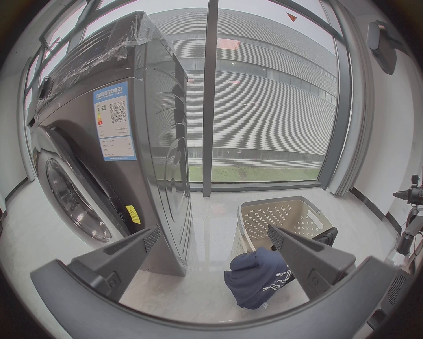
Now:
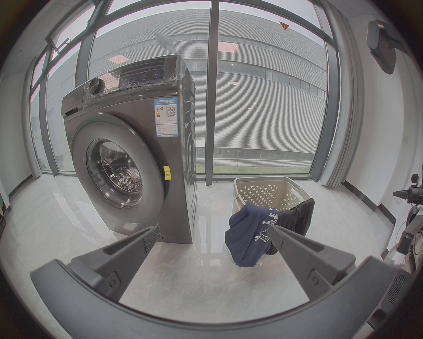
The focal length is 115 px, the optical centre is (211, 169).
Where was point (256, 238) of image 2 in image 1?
[266, 288]
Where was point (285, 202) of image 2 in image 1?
[298, 225]
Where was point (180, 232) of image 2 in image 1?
[168, 268]
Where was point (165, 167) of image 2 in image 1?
[128, 208]
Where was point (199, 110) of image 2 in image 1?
[197, 109]
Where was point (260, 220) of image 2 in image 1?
[274, 273]
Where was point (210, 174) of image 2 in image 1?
[208, 183]
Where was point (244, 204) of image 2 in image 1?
[251, 247]
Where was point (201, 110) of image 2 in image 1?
[198, 110]
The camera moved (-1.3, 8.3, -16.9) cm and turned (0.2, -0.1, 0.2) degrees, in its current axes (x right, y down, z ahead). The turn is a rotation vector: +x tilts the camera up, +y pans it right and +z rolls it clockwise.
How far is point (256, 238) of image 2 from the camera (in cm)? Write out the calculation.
Same point in image 1: (266, 288)
Lens distortion: too large to triangulate
Depth ≈ 38.6 cm
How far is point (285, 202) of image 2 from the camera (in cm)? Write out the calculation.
Same point in image 1: (298, 225)
Lens distortion: too large to triangulate
Depth ≈ 64.0 cm
